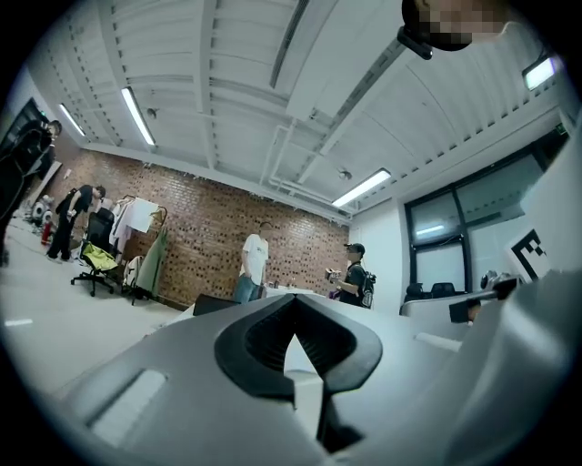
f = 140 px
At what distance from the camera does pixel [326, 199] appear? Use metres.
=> 2.762 m.
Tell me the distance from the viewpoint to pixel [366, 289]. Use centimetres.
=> 132.7 cm.
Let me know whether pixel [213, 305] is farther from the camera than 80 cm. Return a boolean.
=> False
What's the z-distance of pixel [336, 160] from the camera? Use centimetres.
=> 204.6 cm.
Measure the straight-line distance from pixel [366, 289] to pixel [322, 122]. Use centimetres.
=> 210.3 cm.
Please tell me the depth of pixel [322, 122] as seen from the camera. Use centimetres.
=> 149.3 cm.
